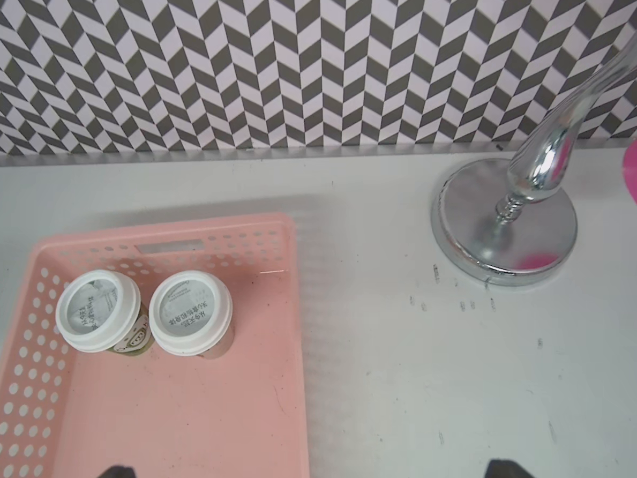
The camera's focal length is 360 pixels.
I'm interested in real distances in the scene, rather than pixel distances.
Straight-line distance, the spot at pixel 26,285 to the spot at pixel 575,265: 563 mm.
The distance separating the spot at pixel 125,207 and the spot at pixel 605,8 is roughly 536 mm.
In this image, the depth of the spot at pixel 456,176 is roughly 445 mm.
